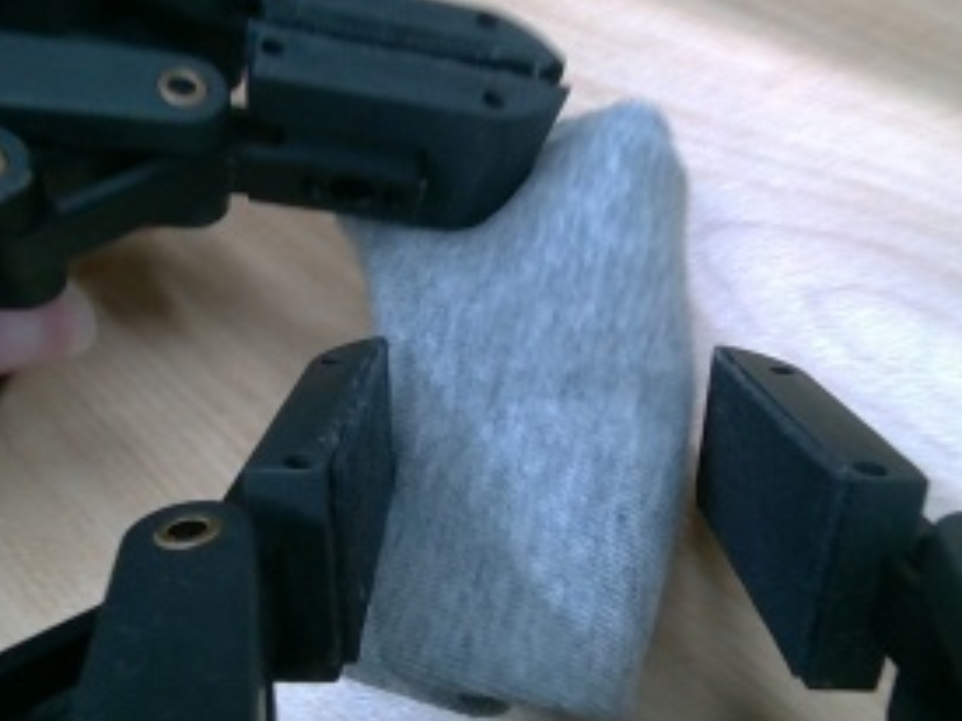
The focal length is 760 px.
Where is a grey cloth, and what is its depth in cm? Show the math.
Pixel: (529, 306)
Edge pixels: (396, 418), (690, 413)
Span in the image = √((690 - 396)² + (418 - 413)²) = 294 px
Real span ≈ 3.4 cm
Depth = focal length · real span / span in the image = 760 · 3.4 / 294 = 8.8 cm
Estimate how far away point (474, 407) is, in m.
0.086
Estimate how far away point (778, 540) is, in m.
0.076
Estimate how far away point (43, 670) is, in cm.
6.0
